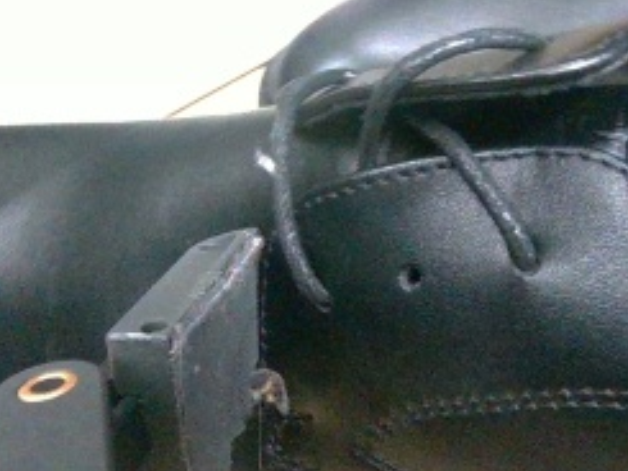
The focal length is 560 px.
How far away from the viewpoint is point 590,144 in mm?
81

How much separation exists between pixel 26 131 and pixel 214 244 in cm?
10.7

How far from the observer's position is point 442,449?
3.46 inches

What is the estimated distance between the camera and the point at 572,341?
78 millimetres

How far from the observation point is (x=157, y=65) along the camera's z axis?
23.3cm

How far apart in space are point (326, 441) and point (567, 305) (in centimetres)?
4.8

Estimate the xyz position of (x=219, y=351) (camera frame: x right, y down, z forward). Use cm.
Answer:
(-1.3, 1.7, 8.3)

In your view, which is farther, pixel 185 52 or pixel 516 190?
pixel 185 52

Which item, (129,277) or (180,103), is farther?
(180,103)

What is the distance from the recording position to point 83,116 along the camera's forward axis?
22.4 centimetres

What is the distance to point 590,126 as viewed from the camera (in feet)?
0.267

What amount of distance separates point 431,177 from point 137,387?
52mm

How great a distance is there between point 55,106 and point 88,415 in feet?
0.628

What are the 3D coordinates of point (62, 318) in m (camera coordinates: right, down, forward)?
(-0.061, 0.021, 0.145)

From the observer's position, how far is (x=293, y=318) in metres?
0.103

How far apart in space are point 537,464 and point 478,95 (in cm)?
5.9

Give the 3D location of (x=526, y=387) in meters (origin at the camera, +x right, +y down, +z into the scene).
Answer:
(0.032, 0.023, 0.081)

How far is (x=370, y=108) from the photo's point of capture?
0.310 ft

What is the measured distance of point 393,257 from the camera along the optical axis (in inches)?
3.58

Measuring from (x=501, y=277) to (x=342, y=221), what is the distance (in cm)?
2.8

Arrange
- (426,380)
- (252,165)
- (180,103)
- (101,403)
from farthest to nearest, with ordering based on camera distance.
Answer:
(180,103) > (252,165) > (426,380) > (101,403)

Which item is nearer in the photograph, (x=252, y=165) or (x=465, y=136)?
(x=465, y=136)

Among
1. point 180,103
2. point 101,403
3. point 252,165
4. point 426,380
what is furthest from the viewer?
point 180,103
